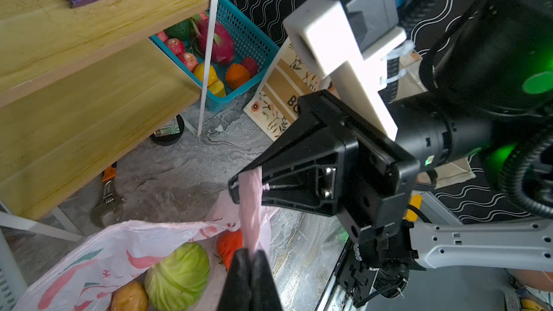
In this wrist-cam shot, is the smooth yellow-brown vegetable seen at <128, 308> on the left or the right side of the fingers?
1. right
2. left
2. left
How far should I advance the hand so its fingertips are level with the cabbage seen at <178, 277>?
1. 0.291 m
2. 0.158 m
2. 0.158 m
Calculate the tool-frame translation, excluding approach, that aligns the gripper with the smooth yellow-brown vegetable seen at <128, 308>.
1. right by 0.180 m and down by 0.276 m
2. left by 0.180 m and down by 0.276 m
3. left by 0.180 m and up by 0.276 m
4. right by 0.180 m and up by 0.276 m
2. left by 0.180 m and down by 0.276 m
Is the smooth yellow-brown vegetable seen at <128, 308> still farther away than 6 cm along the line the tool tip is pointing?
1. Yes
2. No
1. Yes
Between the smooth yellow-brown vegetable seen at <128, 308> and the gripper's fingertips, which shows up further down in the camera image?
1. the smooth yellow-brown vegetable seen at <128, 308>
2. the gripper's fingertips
1. the smooth yellow-brown vegetable seen at <128, 308>
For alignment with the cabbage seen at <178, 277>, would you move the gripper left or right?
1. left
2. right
1. left
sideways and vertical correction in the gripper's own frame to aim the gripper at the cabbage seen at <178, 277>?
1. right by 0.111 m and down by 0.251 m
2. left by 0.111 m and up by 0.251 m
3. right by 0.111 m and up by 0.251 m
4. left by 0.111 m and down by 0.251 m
4. left by 0.111 m and down by 0.251 m
